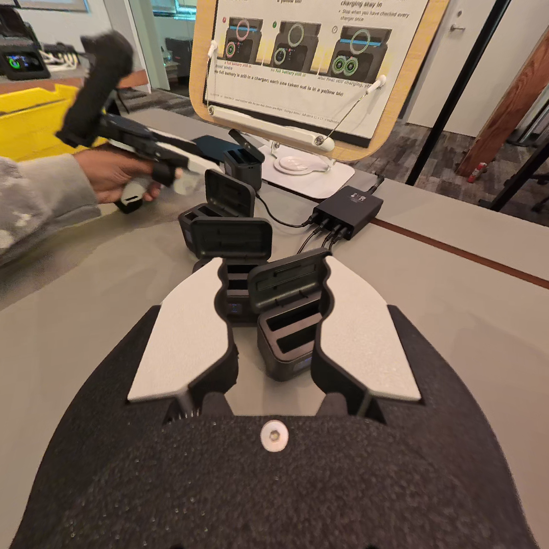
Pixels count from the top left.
distance from camera to the point at x=498, y=93	2.555m.
the point at x=431, y=142 z-depth	1.205m.
sensor-to-point at x=152, y=401 distance	0.060m.
viewer distance to the point at x=483, y=180	2.063m.
the point at x=276, y=93 distance to camera	0.326m.
the point at x=213, y=359 camera depth	0.070m.
estimated depth of the point at x=10, y=430	0.171m.
